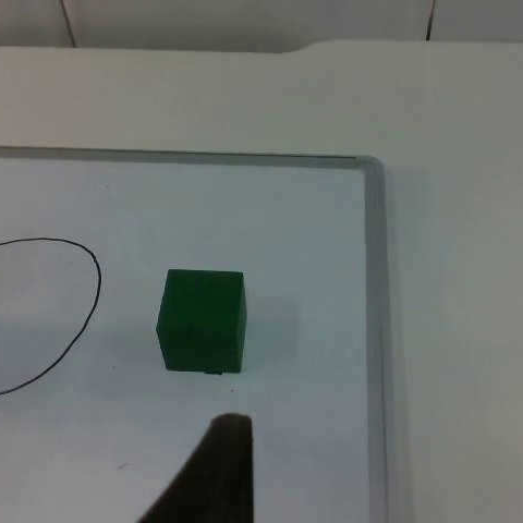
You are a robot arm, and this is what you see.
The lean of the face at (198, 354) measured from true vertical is 0°.
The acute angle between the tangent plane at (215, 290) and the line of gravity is 89°.
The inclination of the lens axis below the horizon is 47°.
